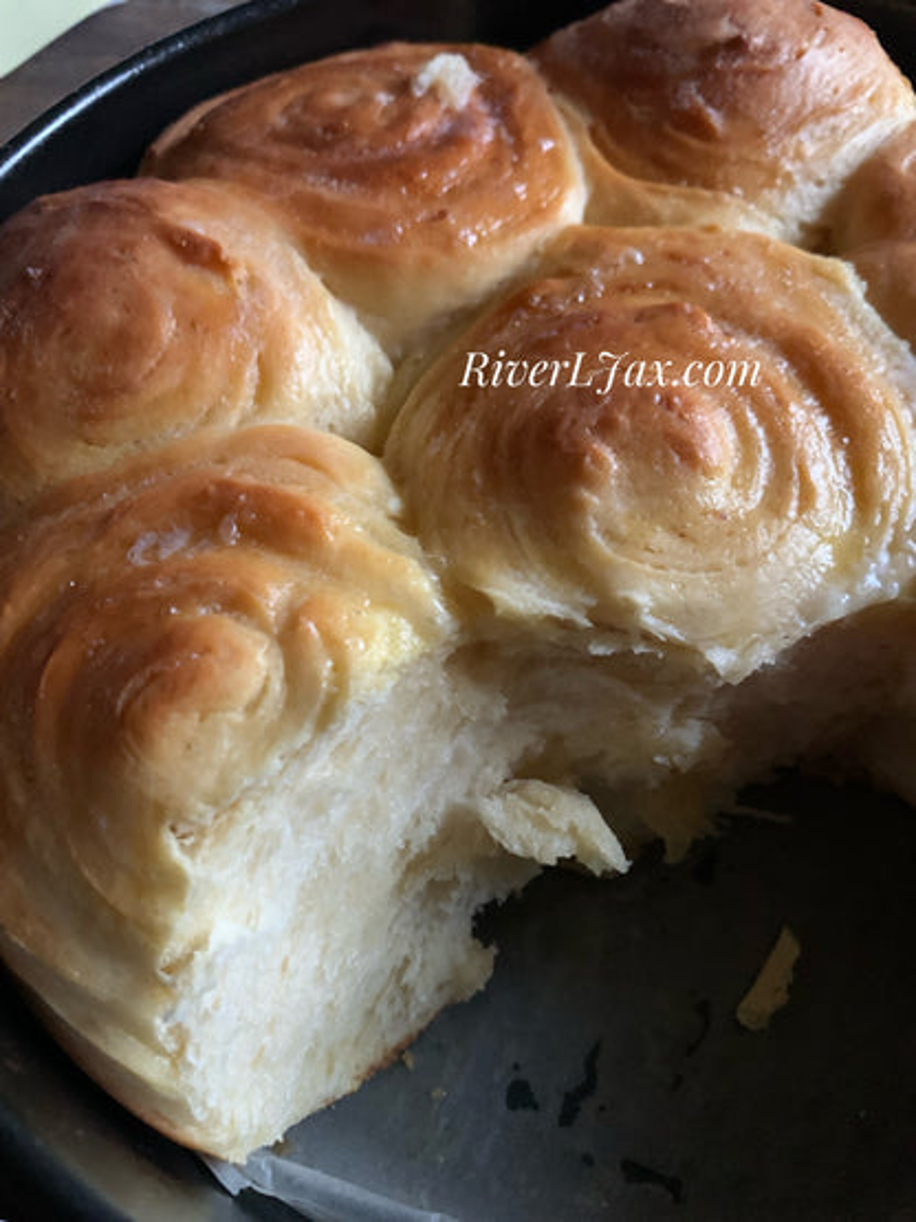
**Question:** The swirled bread roll at <397, 172> — depth (inches)?
**Answer:** The distance from the camera to the swirled bread roll at <397, 172> comes out to 13.9 inches.

**Question:** Is the spot at pixel <415, 366> more distant from the camera than 30 inches? True or false?
**Answer:** false

**Question:** How far does the camera sit from the spot at pixel <547, 604> (inches)?
**Answer:** The depth of the spot at pixel <547, 604> is 12.5 inches.

**Question:** Tell me the distance between the camera and the spot at pixel <666, 459>. Report lengths in inches.
**Answer:** Relative to the camera, the spot at pixel <666, 459> sits at a depth of 12.4 inches.

**Question:** Based on this photo, what's the distance between the swirled bread roll at <397, 172> and the spot at pixel <666, 459> (inches)?
**Answer:** The swirled bread roll at <397, 172> and the spot at pixel <666, 459> are 3.2 inches apart.

